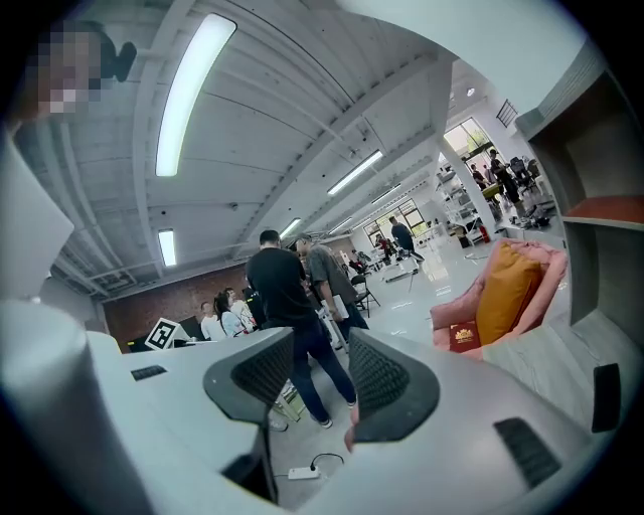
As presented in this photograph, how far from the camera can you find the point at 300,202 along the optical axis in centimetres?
355.5

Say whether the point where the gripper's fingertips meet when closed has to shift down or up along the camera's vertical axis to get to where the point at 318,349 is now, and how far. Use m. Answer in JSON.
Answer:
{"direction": "down", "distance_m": 0.657}

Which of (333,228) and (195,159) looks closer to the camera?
(195,159)

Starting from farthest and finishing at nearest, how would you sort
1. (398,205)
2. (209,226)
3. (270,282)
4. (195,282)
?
1. (398,205)
2. (195,282)
3. (209,226)
4. (270,282)

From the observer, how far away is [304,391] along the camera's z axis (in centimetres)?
90.2

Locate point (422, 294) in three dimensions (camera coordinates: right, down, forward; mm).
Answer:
(1785, 713, 2476)

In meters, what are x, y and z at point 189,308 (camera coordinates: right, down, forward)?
(-3.430, 1.349, 3.018)

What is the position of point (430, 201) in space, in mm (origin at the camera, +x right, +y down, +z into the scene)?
(3570, -1819, 4411)

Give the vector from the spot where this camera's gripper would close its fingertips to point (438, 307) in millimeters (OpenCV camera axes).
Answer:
(819, 319, 807)

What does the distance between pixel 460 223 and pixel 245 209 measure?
16.811 ft

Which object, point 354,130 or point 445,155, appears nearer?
point 354,130

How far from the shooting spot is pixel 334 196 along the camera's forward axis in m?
4.075

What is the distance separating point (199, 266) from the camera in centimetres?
350.6

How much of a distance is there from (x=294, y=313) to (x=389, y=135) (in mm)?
3334

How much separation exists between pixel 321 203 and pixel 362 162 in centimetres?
201.1

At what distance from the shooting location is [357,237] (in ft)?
17.443

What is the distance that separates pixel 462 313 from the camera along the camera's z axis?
2.479 feet

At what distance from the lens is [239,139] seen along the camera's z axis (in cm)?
134.5

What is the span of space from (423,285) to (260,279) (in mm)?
3073

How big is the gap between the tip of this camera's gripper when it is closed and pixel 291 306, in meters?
0.988

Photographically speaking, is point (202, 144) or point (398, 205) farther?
point (398, 205)

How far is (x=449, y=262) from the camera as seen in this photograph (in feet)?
9.815

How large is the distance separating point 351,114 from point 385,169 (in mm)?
2585

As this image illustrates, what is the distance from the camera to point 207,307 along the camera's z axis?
2.191 metres

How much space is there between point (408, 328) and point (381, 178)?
13.352ft

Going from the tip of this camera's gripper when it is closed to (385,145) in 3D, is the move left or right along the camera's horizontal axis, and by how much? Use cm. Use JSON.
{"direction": "right", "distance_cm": 126.9}

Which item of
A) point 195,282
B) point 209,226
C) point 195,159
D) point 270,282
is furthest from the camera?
point 195,282
